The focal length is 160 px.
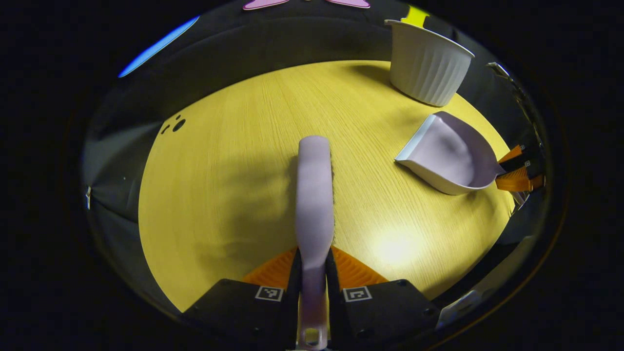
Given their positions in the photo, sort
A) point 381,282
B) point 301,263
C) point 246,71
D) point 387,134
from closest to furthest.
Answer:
point 381,282 < point 301,263 < point 387,134 < point 246,71

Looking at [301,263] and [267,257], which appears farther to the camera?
[267,257]

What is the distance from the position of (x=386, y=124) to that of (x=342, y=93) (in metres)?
0.115

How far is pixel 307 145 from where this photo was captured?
0.467ft

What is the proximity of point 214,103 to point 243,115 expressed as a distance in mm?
147

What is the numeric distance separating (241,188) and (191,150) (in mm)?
161

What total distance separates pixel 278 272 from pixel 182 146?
32.3 centimetres

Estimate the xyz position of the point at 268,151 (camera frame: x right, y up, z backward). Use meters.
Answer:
(-0.060, 0.043, -0.211)

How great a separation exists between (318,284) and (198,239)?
0.598 feet

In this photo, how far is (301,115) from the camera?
0.238 metres

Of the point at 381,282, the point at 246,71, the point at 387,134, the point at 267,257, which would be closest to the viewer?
the point at 381,282

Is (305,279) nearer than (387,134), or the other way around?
(305,279)

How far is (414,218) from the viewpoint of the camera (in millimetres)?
163

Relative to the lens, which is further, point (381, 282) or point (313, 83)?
point (313, 83)

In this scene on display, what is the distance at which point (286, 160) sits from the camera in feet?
0.666

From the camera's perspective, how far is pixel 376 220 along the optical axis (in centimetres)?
16.7

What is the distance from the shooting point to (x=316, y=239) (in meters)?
0.106

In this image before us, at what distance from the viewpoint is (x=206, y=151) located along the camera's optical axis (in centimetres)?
22.3

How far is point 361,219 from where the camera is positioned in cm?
17.0

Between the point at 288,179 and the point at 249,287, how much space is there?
0.146 metres

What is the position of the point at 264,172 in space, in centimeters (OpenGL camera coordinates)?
(-6.0, 0.9, -19.8)

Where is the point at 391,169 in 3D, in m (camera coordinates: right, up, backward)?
(0.110, 0.014, -0.193)

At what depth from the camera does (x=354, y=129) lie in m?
0.222
